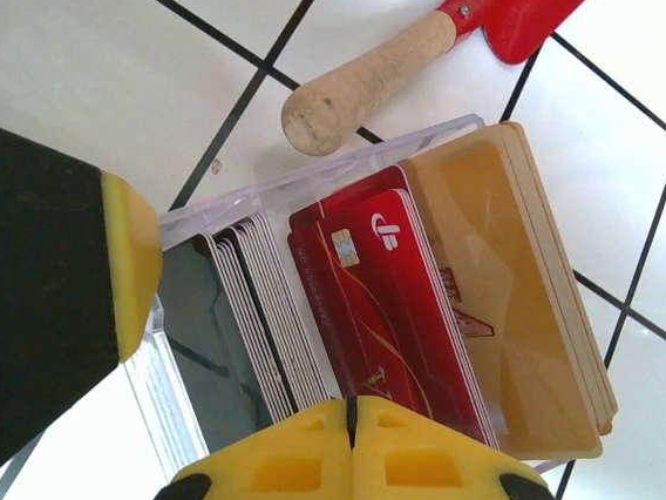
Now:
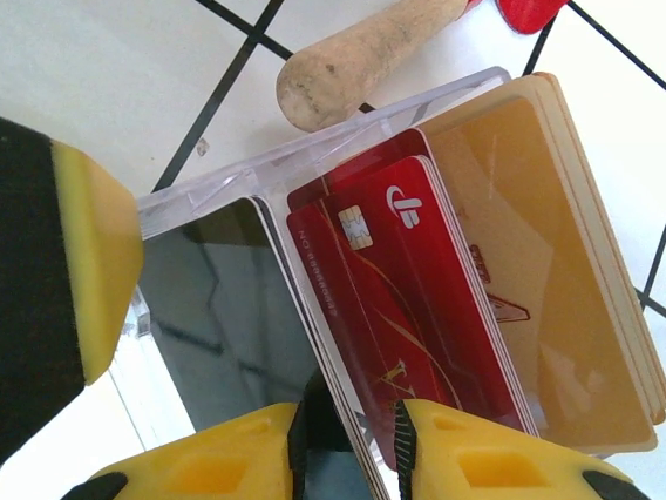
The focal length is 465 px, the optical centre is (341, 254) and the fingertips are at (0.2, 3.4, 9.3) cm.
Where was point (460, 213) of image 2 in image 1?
[435, 239]
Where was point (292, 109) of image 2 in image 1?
[294, 136]
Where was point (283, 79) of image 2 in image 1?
[286, 110]
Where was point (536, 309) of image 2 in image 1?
[500, 327]
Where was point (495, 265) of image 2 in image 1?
[465, 287]
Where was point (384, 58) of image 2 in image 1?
[375, 90]
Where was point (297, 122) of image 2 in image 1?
[298, 147]
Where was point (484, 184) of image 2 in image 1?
[458, 216]
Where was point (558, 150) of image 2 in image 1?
[521, 192]
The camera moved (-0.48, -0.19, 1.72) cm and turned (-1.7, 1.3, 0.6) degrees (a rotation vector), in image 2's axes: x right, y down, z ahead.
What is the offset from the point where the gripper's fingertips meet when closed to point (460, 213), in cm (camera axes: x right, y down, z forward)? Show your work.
Same point in image 1: (435, 239)
Lens distortion: small
With the camera's turn undone = (435, 239) rotated by (1.7, -1.3, -0.6) degrees = (424, 224)
Disparity in x = 424 - 460 = -36 px
Pixels from centre = 424 - 341 = 83 px
Depth = (focal length · move right - pixels from centre · move ahead) / disparity = (465 · (-0.48) - 83 · 1.72) / (-36) = (-223.2 - 142.76) / (-36) = -365.96 / (-36) = 10.2 cm
Right of the camera = (x - centre x) · depth / focal length = (460 - 341) · 10.2 / 465 = 2.6 cm
Down from the camera = (y - centre y) · depth / focal length = (213 - 254) · 10.2 / 465 = -0.9 cm
Offset = (right, down, depth) - fingertips = (2.6, -0.9, 10.2) - (0.2, 3.4, 9.3) = (2.4, -4.3, 0.9) cm
If I closed now, would that point be between the fingertips? no
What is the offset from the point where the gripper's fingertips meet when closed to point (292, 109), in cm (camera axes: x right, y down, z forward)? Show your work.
Same point in image 1: (294, 136)
Lens distortion: small
With the camera's turn undone = (294, 136) rotated by (1.7, -1.3, -0.6) degrees = (282, 121)
Disparity in y = 121 - 109 = 12 px
Pixels from centre = 121 - 254 = -133 px
Depth = (focal length · move down - pixels from centre · move ahead) / disparity = (465 · (-0.19) - (-133) · 1.72) / 12 = (-88.35 - (-228.76)) / 12 = 140.41 / 12 = 11.7 cm
Right of the camera = (x - centre x) · depth / focal length = (292 - 341) · 11.7 / 465 = -1.2 cm
Down from the camera = (y - centre y) · depth / focal length = (109 - 254) · 11.7 / 465 = -3.6 cm
Offset = (right, down, depth) - fingertips = (-1.2, -3.6, 11.7) - (0.2, 3.4, 9.3) = (-1.4, -7.0, 2.4) cm
If I closed now, would that point be between the fingertips? no
